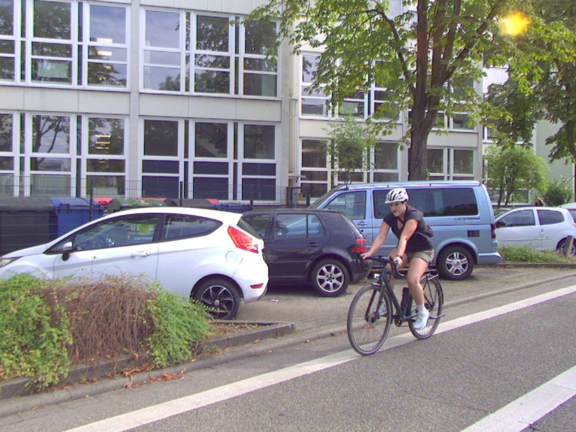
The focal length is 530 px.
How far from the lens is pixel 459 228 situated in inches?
434

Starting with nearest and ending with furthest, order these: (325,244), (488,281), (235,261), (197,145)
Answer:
(235,261), (325,244), (488,281), (197,145)

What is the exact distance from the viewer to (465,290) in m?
9.33

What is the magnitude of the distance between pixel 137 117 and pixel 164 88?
4.48 feet

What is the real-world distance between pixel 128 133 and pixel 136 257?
39.0ft

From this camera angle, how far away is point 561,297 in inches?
359

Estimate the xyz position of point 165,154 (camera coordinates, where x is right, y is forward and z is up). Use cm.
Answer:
(-531, 2217, 255)

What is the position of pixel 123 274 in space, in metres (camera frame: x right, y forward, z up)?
(-2.08, 6.46, -0.71)

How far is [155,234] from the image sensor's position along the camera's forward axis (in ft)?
21.5

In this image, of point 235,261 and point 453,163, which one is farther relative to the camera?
point 453,163

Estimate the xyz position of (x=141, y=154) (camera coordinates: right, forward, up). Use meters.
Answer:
(-5.07, 17.58, 2.05)

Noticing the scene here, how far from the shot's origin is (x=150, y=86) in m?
21.3

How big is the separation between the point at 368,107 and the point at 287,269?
21250 millimetres

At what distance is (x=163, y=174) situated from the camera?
17874 millimetres

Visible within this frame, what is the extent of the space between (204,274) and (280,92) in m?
13.7

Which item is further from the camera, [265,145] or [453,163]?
[453,163]

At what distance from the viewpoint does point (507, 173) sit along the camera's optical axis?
30838mm

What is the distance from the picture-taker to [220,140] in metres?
21.8

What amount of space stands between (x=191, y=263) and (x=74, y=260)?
1.49m

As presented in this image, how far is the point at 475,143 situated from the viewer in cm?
2878

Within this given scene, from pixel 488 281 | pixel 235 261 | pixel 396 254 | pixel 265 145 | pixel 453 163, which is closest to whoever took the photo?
pixel 396 254

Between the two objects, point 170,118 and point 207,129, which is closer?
point 170,118

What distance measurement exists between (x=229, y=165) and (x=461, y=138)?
14.9m
